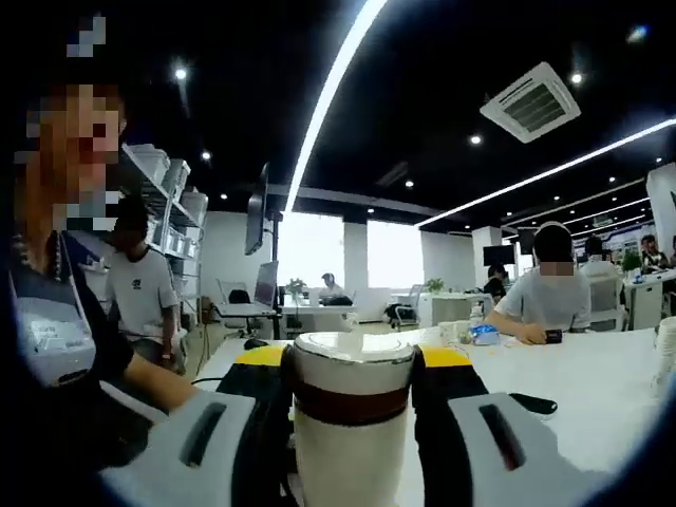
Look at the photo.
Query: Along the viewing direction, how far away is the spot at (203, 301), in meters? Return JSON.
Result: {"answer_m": 3.732}
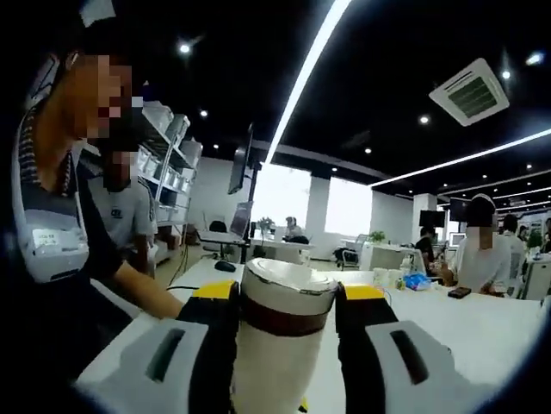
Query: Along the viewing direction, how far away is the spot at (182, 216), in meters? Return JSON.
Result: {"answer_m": 3.459}
